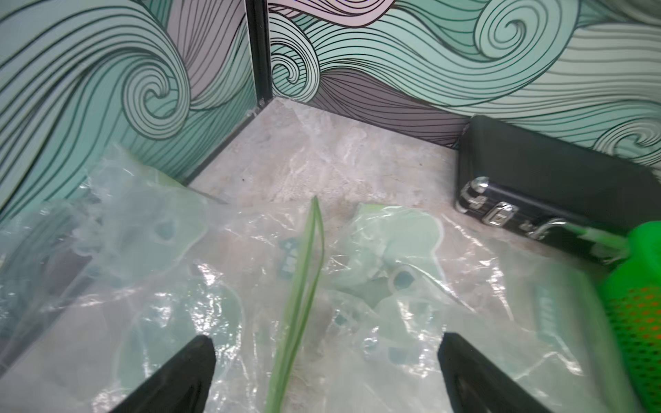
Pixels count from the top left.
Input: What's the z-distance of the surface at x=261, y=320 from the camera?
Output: Maybe 9.5 inches.
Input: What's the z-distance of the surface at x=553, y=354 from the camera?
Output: Maybe 10.1 inches.
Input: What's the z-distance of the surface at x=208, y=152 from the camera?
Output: Maybe 17.4 inches.
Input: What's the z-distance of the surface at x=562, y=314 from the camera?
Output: Maybe 11.2 inches.
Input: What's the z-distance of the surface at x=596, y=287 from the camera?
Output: Maybe 12.3 inches.
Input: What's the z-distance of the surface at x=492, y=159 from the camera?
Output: Maybe 14.1 inches.
